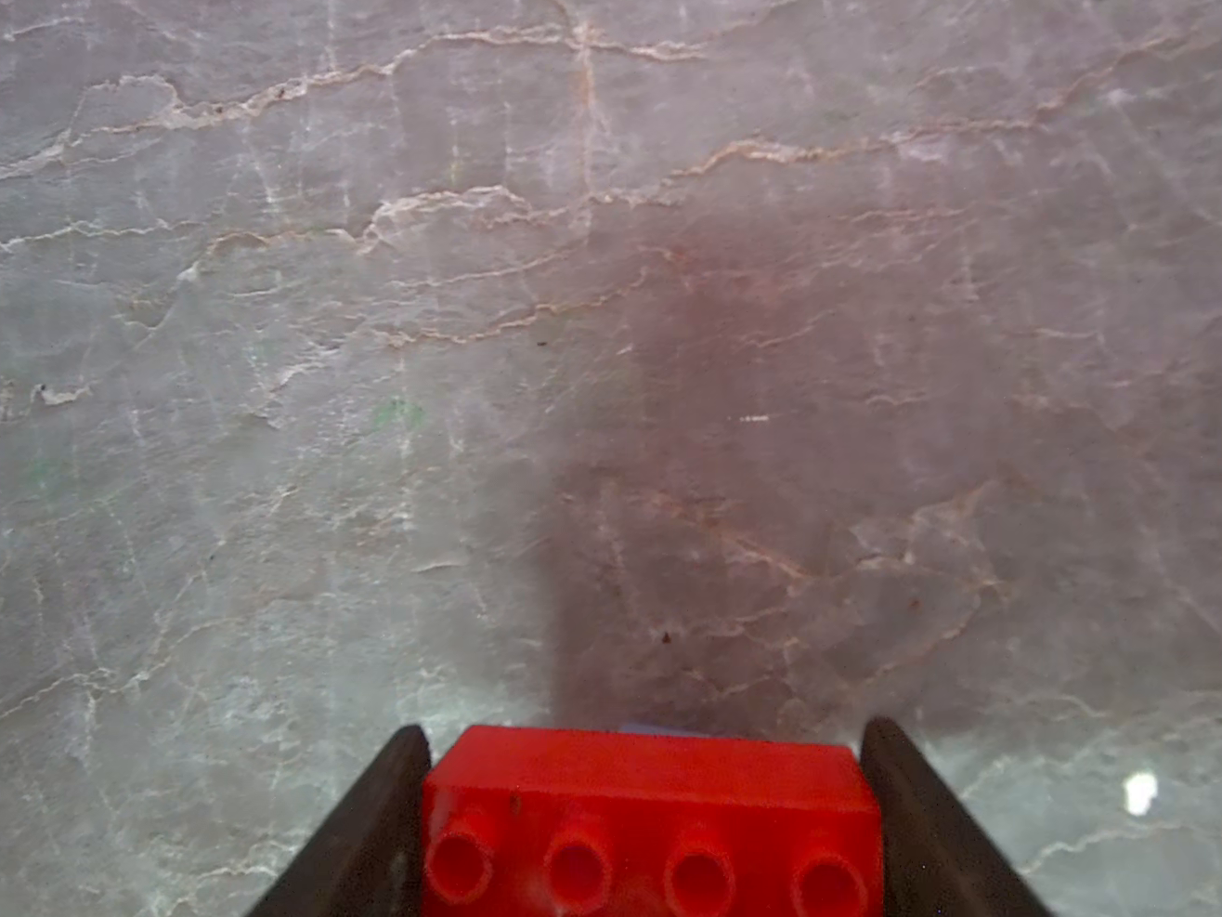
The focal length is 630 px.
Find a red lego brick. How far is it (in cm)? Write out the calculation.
Position in the image: (617, 856)
Endpoints: (425, 852), (881, 852)
Size in pixels = 881 - 425 = 456 px
Physical size ≈ 5.7 cm
Distance from the camera = focal length * physical size / size in pixels = 630 * 5.7 / 456 = 7.9 cm
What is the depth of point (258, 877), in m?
0.134
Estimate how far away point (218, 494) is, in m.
0.147
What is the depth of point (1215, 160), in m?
0.133
